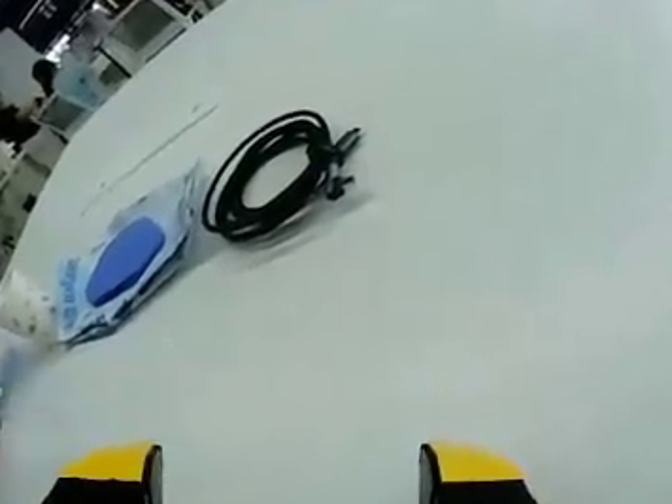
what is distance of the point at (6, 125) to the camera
2.531 metres.
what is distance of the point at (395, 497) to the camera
0.132 metres.
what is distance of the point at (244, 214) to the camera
0.256 metres.
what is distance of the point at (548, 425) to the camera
0.119 metres.
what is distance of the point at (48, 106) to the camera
2.359 metres.
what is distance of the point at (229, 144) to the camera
0.352 metres.
